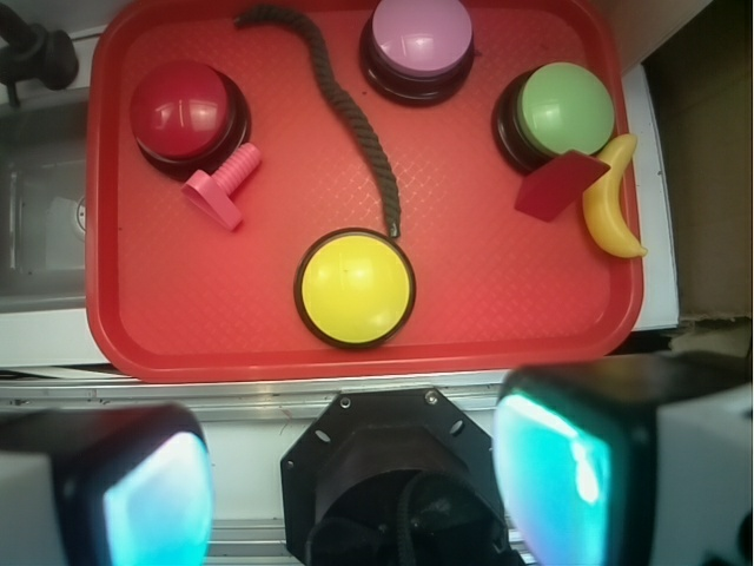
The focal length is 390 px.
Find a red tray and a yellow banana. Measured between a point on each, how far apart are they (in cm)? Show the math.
Red tray: at (355, 359), depth ≈ 27.8 cm
Yellow banana: at (613, 201), depth ≈ 26.9 cm
Gap in the image plane ≈ 21.7 cm
Depth gap = 27.8 − 26.9 = 0.9 cm
Distance = √(gap in the image plane² + depth gap²) = √(21.7² + 0.9²) = 21.7 cm
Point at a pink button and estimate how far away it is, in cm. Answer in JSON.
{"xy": [421, 35], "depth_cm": 26.2}
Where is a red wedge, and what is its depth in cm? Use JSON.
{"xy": [560, 186], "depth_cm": 25.9}
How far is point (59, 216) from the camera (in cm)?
28.9
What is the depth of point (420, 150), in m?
0.291
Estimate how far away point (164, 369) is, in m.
0.273
